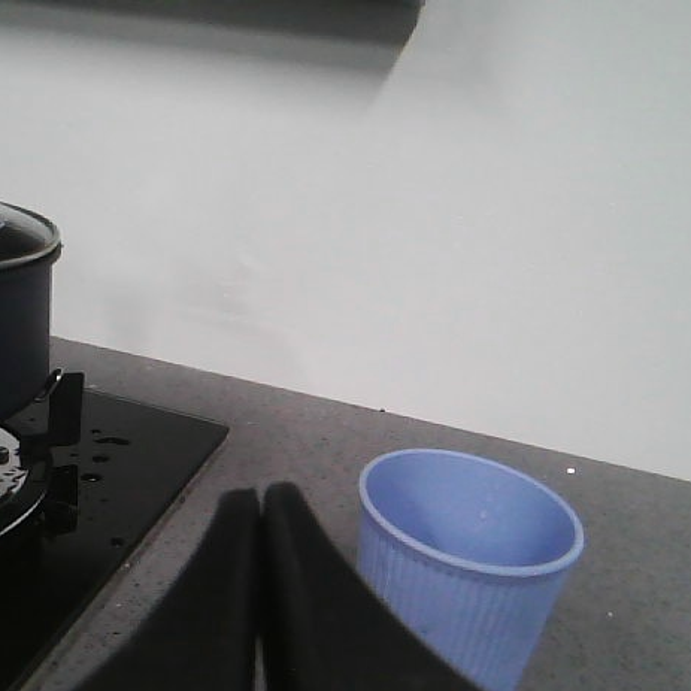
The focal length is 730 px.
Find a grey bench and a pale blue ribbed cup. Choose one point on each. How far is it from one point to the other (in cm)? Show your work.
Grey bench: pixel (663, 597), depth ≈ 41.9 cm
Pale blue ribbed cup: pixel (467, 566), depth ≈ 24.0 cm
Gap in the image plane ≈ 17.5 cm
Depth gap = 41.9 - 24.0 = 17.9 cm
Total distance = √(gap in the image plane² + depth gap²) = √(17.5² + 17.9²) = 25.0 cm
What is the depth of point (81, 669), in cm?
32.0
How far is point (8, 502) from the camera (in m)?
0.41
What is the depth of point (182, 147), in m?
0.60
